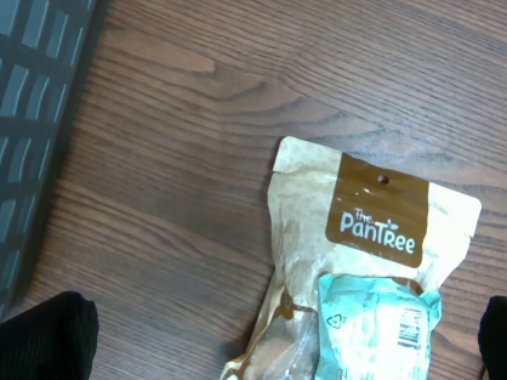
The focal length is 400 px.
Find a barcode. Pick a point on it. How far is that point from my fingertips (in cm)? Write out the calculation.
Where the fingertips would meet: at (276, 316), depth ≈ 9.5 cm
Barcode: at (409, 334), depth ≈ 23.6 cm
Forward = object depth - fingertip depth = 23.6 - 9.5 = 14.1 cm
Right of the fingertips ≈ 7.9 cm
Down from the fingertips ≈ 6.1 cm
Distance = √(forward² + right² + down²) = √(14.1² + 7.9² + 6.1²) = 17.3 cm
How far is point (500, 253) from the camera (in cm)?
29.0
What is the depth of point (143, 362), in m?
0.296
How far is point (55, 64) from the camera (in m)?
0.223
